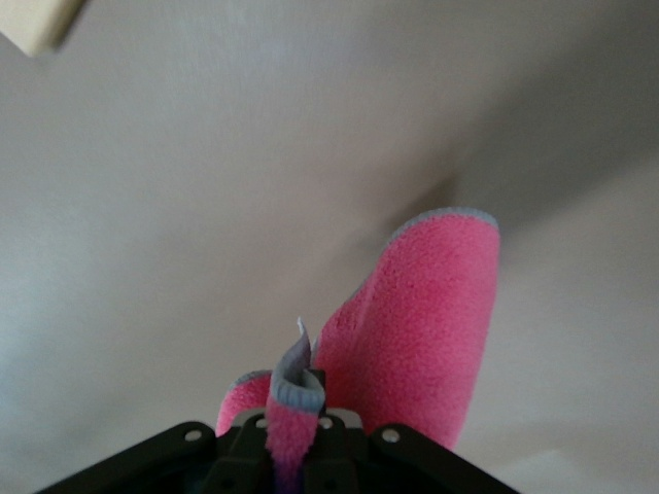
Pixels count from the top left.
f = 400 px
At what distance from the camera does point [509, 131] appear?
23.7 cm

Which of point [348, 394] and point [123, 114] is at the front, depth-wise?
point [348, 394]

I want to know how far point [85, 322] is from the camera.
37.1 cm

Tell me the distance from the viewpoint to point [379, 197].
26.9 cm

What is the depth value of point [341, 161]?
25.9 cm

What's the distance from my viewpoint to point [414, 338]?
16.2 cm

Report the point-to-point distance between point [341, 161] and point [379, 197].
3.6 cm

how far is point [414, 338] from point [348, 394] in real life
3.6 cm

